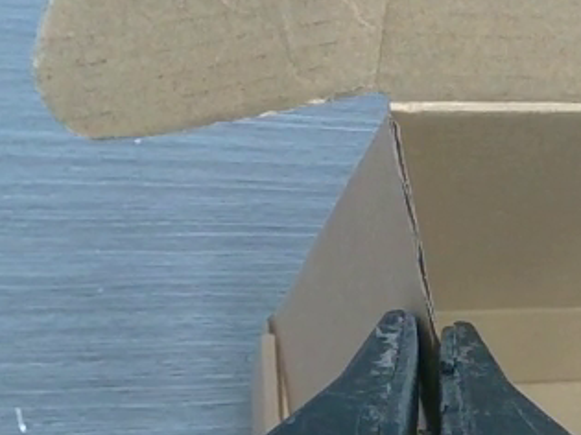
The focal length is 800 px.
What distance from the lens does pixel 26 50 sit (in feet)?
1.43

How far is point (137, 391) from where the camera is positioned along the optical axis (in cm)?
34.5

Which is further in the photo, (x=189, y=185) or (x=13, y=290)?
(x=189, y=185)

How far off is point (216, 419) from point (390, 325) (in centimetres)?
22.0

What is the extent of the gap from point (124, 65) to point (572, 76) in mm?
82

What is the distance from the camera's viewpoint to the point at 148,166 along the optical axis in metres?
0.41

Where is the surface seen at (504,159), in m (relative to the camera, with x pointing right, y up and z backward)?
(0.047, 0.013, -0.171)

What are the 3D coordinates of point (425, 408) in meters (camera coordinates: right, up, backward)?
(0.022, -0.030, -0.125)

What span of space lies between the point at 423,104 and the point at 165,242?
25.2 centimetres

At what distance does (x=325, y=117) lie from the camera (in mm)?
436

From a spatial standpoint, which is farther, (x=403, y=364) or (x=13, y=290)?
(x=13, y=290)

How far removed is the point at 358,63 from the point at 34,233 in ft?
0.89

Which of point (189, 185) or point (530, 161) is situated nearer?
point (530, 161)

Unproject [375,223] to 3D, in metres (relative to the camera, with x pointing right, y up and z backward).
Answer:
(0.018, -0.001, -0.168)

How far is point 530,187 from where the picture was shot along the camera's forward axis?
0.614 feet

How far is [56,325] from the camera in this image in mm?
358

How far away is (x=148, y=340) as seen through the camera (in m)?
0.36

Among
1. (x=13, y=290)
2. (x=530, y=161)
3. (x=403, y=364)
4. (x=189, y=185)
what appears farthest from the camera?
(x=189, y=185)

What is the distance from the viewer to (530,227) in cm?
21.2

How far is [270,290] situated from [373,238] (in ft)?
0.69

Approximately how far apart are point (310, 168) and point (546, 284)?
0.575ft

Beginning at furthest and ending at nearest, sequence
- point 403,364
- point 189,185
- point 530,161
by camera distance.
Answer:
point 189,185
point 530,161
point 403,364

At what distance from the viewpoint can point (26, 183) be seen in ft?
1.29
